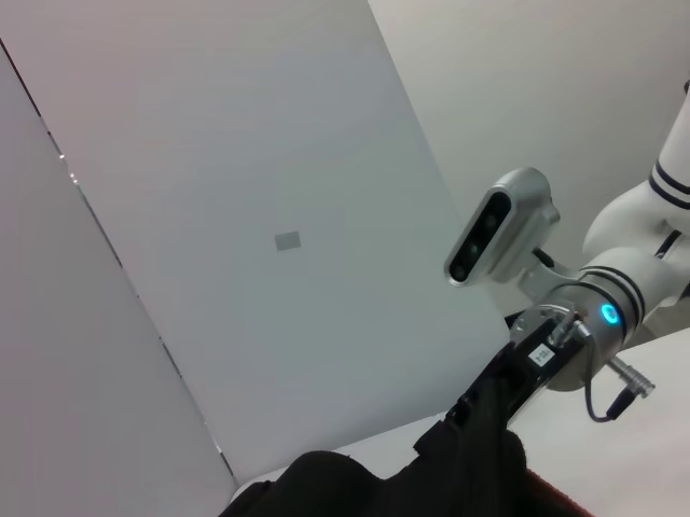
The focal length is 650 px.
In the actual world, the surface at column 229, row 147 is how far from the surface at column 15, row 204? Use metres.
~0.235 meters
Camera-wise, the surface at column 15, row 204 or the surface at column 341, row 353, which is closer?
the surface at column 15, row 204
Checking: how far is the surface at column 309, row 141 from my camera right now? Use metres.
~0.760 meters
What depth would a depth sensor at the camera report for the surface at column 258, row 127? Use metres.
~0.762 meters
